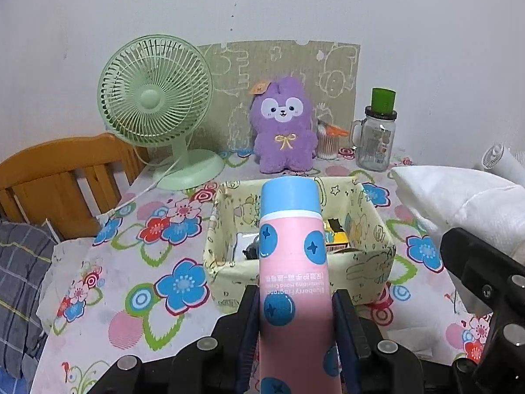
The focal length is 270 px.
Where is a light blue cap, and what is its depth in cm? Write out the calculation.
Location: (285, 192)
Endpoints: (261, 197), (318, 193)
Span in the image = sqrt((318 - 261)^2 + (197 - 193)^2) = 57 px
Actual span ≈ 2.6 cm
Depth = focal length * actual span / span in the image = 270 * 2.6 / 57 = 12.3 cm
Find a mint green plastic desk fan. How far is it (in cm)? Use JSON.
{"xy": [154, 91], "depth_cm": 35.9}
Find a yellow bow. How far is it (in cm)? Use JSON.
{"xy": [283, 139], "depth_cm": 54.4}
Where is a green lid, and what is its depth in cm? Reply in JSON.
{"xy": [382, 97], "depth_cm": 49.8}
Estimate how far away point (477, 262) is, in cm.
8.2
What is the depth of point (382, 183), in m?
0.552
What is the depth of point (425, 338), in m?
0.279
